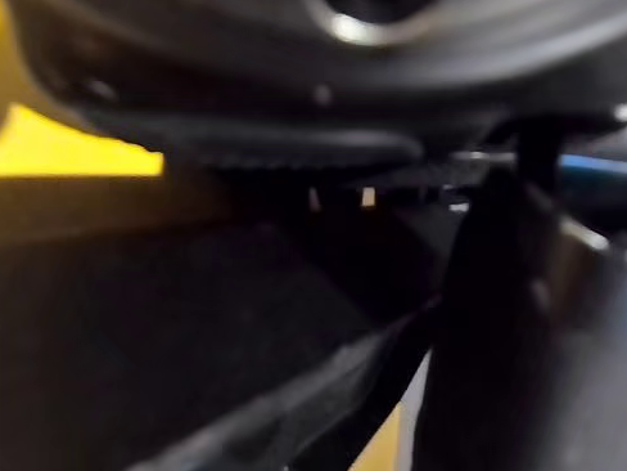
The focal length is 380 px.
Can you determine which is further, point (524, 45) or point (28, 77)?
point (28, 77)

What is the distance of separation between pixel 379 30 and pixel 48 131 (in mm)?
64

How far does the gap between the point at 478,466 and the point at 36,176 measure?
9.0 cm

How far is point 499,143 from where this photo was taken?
5.7 centimetres

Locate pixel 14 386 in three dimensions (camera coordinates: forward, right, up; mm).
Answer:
(49, -35, -18)

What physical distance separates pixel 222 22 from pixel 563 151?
0.049 m

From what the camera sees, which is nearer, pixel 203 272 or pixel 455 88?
pixel 455 88

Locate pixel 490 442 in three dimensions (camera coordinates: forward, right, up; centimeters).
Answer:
(5.5, 2.7, -3.1)

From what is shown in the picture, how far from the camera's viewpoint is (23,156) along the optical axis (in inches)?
2.91

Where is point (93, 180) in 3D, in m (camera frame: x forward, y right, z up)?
(0.077, -0.040, 0.010)

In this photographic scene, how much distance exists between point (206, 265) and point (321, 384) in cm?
2.9

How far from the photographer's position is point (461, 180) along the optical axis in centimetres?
7.3

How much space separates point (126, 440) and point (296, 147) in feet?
0.148

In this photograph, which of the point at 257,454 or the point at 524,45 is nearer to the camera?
the point at 524,45

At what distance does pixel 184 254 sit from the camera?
0.072m

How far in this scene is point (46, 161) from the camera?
0.249 ft

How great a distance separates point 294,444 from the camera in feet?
0.241

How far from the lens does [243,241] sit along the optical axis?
78mm

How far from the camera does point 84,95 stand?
0.192ft

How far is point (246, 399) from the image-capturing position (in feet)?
0.188
